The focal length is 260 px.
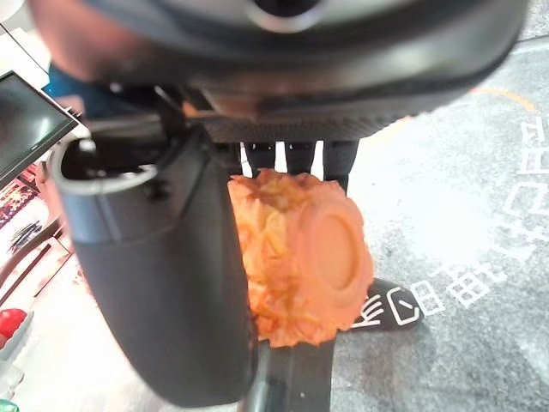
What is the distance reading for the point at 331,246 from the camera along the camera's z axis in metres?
0.103

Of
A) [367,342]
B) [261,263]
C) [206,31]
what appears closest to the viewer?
[206,31]

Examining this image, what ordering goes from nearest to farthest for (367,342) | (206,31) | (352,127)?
(206,31) → (352,127) → (367,342)

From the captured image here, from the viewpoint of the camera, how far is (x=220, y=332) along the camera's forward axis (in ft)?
0.200

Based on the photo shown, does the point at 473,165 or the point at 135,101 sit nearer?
the point at 135,101

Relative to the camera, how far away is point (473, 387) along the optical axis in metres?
0.097

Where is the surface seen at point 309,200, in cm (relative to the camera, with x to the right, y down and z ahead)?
(1.4, -0.6, 10.0)

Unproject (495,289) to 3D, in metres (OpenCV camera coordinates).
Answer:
(0.091, 0.031, 0.105)

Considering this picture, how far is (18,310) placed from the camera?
23.58 inches

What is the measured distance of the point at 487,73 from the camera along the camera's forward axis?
0.165ft

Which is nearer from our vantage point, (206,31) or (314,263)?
(206,31)

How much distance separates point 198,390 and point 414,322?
98 mm

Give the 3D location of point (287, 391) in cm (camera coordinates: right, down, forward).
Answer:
(0.7, 9.6, 14.0)

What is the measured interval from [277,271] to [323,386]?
0.077 metres

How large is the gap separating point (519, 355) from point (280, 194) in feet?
0.352

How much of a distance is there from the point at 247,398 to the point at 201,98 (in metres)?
0.169

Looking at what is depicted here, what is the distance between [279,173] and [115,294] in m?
0.075

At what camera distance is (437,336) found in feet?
0.360

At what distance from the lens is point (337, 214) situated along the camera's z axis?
10.5 centimetres

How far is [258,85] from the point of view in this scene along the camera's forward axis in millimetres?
47

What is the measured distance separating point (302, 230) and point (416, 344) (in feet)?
0.246

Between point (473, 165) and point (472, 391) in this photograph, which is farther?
point (473, 165)

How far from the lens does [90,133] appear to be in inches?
1.96
